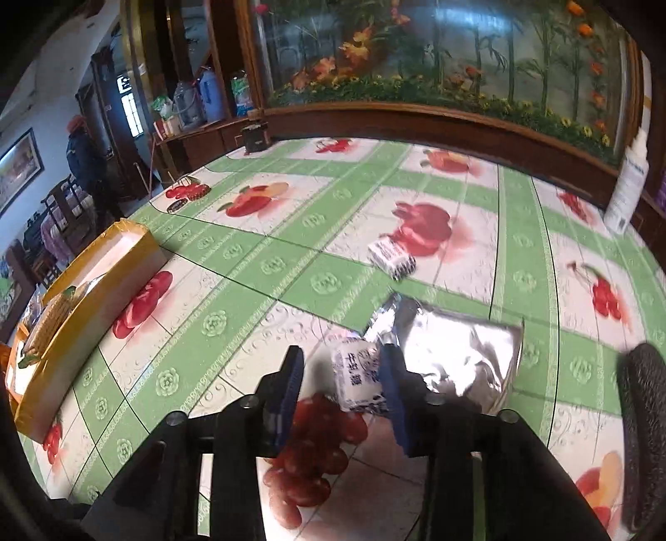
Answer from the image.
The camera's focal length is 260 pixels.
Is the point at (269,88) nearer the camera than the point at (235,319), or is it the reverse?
the point at (235,319)
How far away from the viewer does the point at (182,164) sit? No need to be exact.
about 1.62 m
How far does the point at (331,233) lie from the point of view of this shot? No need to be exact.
about 0.23 m
